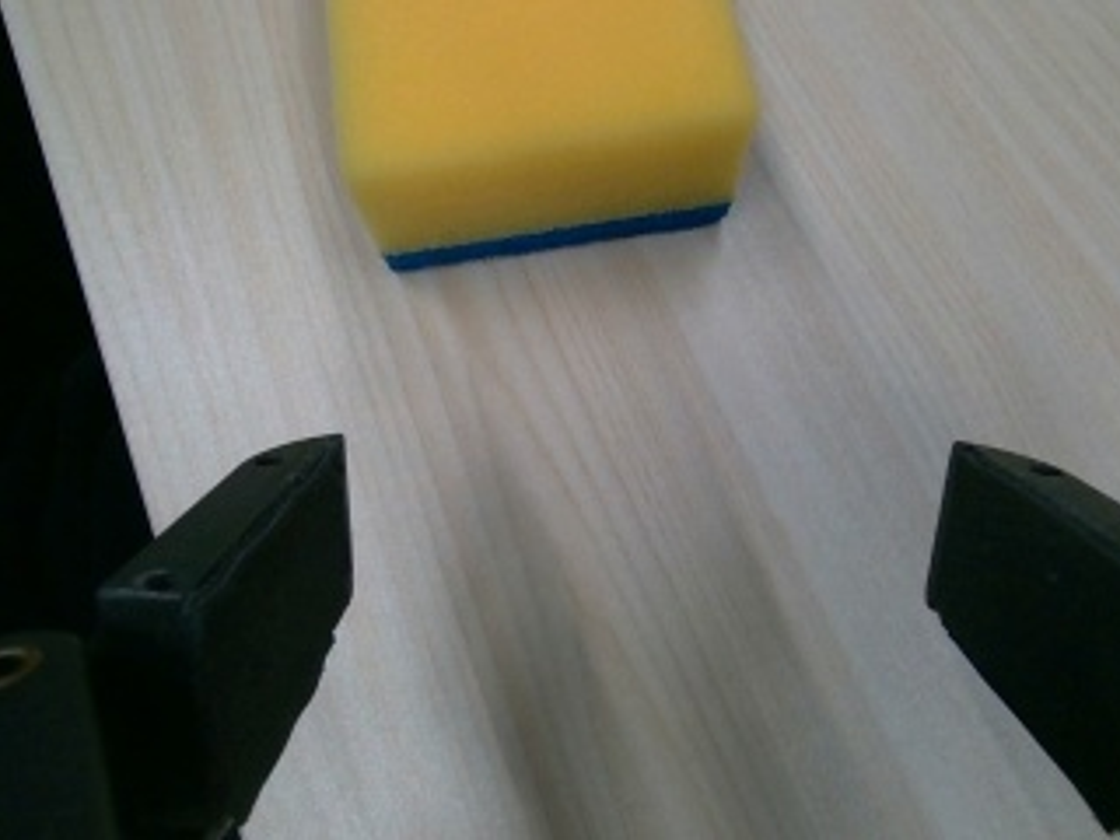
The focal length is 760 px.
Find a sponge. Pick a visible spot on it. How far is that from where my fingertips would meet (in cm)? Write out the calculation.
Where the fingertips would meet: at (625, 463), depth ≈ 11.2 cm
Sponge: at (544, 117), depth ≈ 12.4 cm
Forward = object depth - fingertip depth = 12.4 - 11.2 = 1.2 cm
Right of the fingertips ≈ -1.2 cm
Down from the fingertips ≈ -5.6 cm
Total distance = √(forward² + right² + down²) = √(1.2² + (-1.2)² + (-5.6)²) = 5.9 cm
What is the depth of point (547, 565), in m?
0.139
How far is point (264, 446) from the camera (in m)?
0.146
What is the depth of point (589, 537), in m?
0.140
